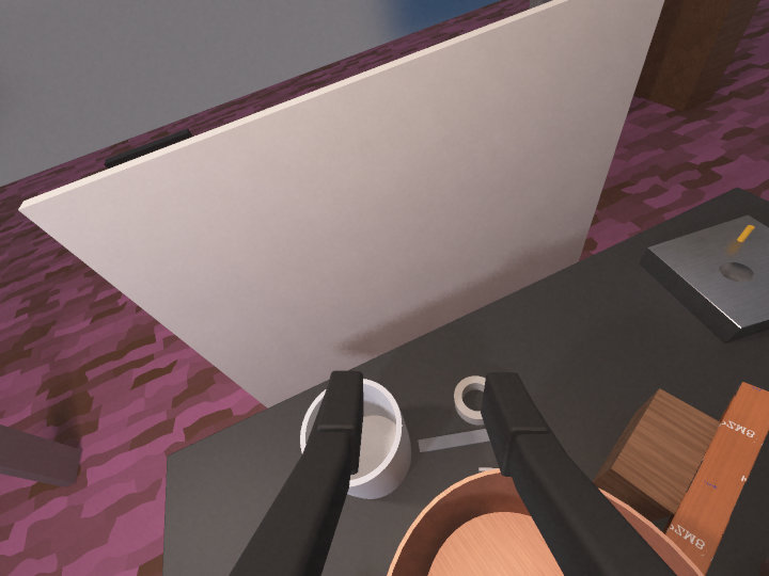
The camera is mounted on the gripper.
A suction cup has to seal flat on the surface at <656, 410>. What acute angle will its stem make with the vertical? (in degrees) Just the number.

1

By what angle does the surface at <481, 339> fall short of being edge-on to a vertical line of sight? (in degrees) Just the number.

90

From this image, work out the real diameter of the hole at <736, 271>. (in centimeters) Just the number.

3.1

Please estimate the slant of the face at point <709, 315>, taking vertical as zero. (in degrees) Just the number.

0

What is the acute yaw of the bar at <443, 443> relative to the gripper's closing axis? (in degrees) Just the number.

7

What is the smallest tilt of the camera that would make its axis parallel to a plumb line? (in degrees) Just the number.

41

